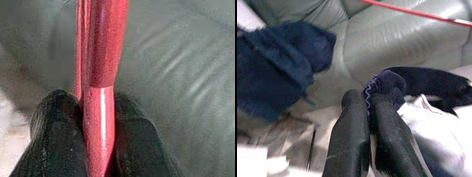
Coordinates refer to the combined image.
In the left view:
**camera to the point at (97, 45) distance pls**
0.064 metres

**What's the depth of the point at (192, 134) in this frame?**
0.490 metres

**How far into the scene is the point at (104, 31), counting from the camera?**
0.063 metres

